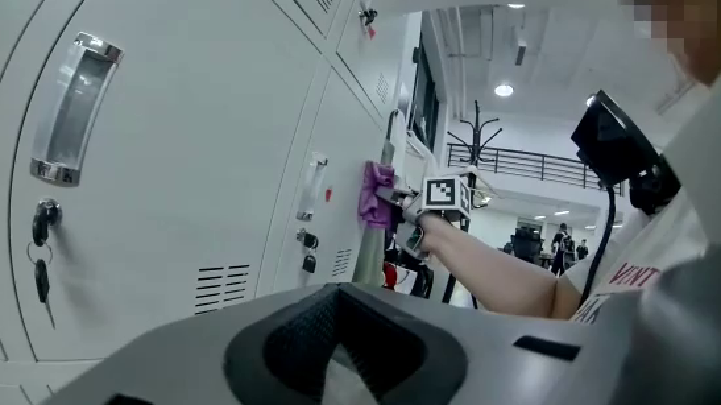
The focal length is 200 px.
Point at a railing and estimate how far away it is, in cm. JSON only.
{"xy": [504, 161], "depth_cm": 505.8}
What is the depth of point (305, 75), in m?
0.260
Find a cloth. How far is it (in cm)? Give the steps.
Pixel: (376, 210)
Edge pixels: (374, 227), (378, 164)
Apparent size = √((378 − 374)² + (227 − 164)²) = 63 px
Physical size ≈ 14.7 cm
Depth = focal length × physical size ÷ apparent size = 200 × 14.7 ÷ 63 = 46.7 cm
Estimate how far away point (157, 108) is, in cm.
12.5
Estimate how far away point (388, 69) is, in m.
0.503
